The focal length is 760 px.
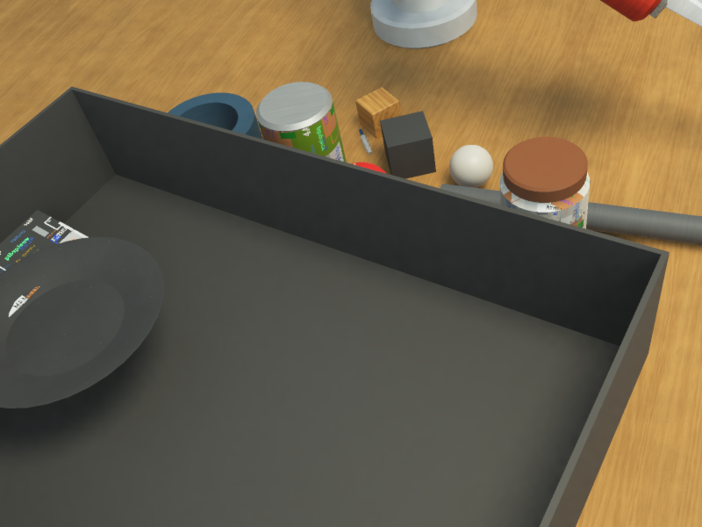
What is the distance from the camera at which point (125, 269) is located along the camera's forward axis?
66.7 centimetres

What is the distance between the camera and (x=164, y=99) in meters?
0.964

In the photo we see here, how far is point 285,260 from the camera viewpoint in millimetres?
737

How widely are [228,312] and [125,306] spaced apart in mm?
98

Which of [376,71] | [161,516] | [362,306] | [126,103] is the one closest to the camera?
[161,516]

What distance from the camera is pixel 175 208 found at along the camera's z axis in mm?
815

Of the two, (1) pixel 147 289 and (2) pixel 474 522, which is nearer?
(2) pixel 474 522

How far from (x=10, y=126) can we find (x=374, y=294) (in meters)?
0.582

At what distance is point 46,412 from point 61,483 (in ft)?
0.249

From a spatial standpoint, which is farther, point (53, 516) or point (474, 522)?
point (53, 516)

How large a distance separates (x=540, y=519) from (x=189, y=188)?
1.580 feet

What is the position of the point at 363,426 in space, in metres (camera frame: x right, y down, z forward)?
(0.010, 0.128, 0.602)

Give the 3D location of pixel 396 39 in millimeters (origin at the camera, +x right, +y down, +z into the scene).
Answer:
(56, -276, 944)

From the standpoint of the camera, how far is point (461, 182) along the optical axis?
2.447 ft

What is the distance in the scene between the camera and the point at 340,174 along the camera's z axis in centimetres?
64.6

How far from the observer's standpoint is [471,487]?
1.818 feet

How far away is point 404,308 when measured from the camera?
0.674 m
